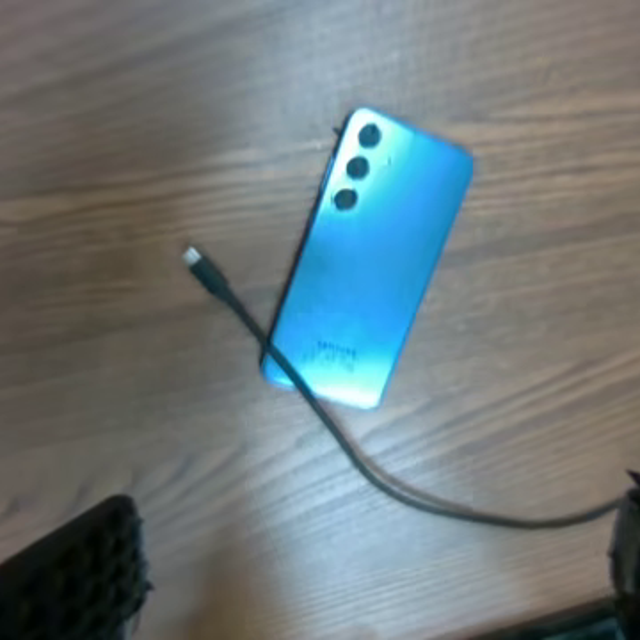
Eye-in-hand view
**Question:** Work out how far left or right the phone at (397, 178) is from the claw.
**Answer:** That's 0.8 in to the right.

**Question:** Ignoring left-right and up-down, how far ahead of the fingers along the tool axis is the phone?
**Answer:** Looks like 9.4 in.

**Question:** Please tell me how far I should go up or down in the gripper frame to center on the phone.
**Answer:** Should be 0.2 in up.

